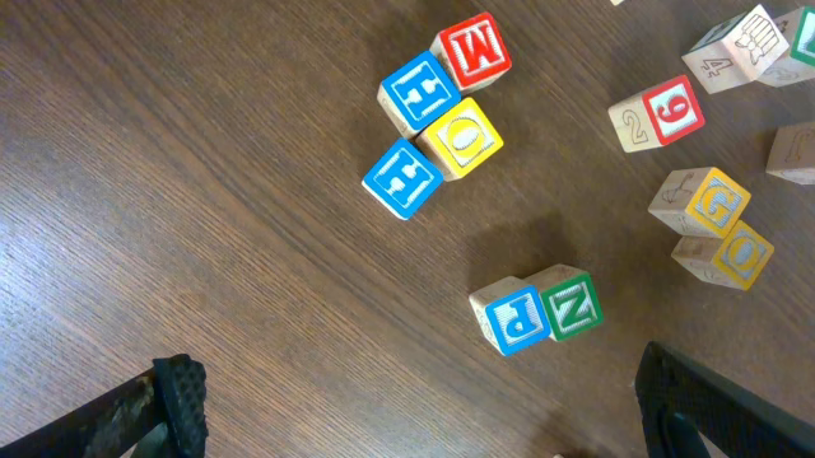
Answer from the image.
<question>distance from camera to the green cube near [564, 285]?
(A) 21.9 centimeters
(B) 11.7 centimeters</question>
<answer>A</answer>
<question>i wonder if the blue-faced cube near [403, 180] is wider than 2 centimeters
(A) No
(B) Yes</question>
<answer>B</answer>
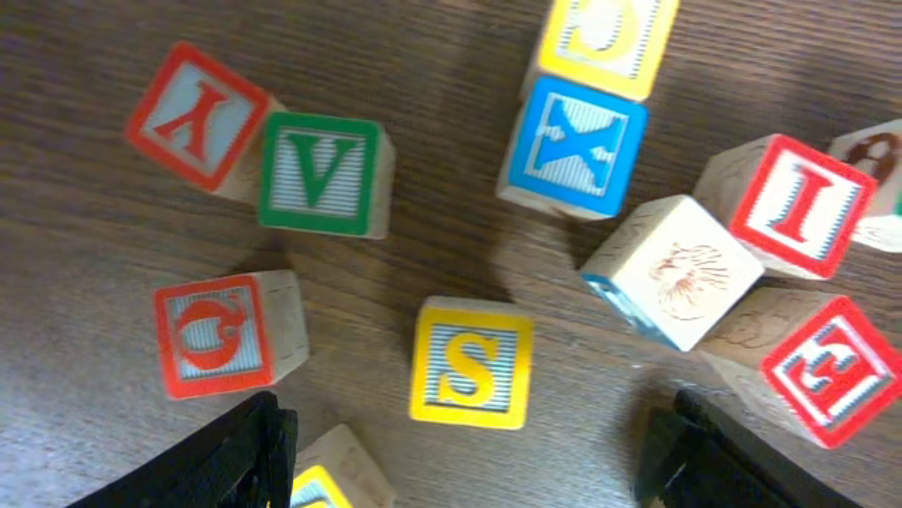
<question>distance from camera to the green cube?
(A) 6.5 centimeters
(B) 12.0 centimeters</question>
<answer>B</answer>
